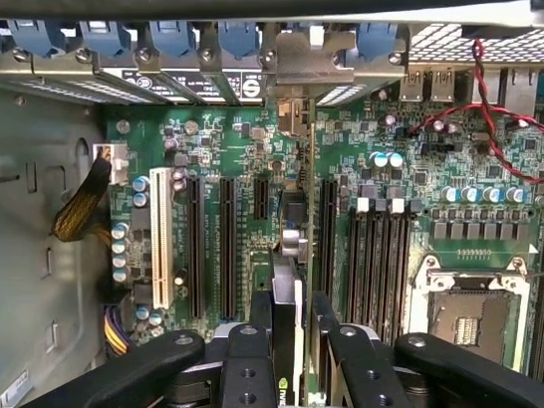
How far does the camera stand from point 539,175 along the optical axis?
24.6cm

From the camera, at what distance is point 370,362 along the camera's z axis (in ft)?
0.306

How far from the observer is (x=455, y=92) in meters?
0.229

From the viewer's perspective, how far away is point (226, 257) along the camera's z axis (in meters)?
0.246

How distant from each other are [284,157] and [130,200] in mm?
100

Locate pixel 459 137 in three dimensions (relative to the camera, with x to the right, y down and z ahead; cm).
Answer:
(11.5, -4.1, 24.2)

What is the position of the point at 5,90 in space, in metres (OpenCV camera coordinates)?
(-0.106, -0.046, 0.151)

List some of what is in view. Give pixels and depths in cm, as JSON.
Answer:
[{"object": "motherboard", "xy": [410, 186], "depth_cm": 24.5}, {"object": "gpu", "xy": [285, 273], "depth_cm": 15.2}]

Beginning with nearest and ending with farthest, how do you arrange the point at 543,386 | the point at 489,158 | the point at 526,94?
the point at 543,386, the point at 526,94, the point at 489,158

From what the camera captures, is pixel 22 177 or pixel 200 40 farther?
pixel 22 177

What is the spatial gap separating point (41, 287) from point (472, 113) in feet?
0.842

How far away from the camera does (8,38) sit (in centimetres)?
12.0

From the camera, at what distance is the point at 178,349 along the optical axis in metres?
0.099

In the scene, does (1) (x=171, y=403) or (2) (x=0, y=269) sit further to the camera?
(2) (x=0, y=269)

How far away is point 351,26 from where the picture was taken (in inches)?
4.69

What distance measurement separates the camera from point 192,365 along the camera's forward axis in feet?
0.323

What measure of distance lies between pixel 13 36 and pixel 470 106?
0.629 feet

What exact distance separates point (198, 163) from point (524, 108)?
0.184m
